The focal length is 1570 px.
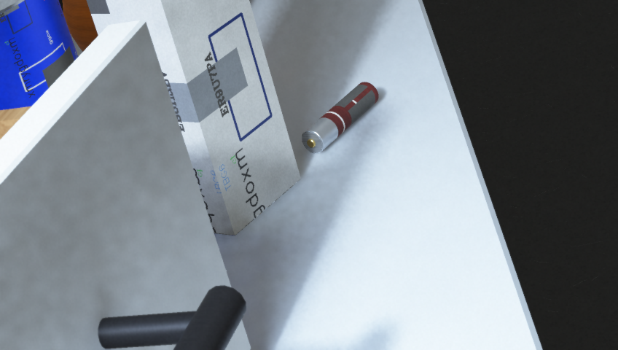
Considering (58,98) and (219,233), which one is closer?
(58,98)

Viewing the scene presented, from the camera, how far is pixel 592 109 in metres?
2.514

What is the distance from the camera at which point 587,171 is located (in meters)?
2.328

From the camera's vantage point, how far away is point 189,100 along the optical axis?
55.6 centimetres

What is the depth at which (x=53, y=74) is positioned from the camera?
1.830 ft

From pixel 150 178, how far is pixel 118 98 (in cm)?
2.6

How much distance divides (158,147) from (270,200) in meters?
0.161

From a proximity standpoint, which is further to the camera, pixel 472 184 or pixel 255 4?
pixel 255 4

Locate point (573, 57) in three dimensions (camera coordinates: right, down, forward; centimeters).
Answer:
(45.6, -20.2, 271.3)

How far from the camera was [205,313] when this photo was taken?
0.383 metres

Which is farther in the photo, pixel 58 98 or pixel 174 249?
pixel 174 249

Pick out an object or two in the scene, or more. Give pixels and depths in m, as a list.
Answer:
- battery (339, 117): 0.631 m

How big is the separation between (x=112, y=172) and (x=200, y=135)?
153mm

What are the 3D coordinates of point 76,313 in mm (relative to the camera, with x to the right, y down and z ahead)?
(-57, 34, 385)

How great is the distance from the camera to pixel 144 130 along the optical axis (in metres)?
0.430

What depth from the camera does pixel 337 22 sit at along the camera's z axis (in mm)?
755

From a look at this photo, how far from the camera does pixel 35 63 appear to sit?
0.551 m

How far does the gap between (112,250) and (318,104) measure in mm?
275
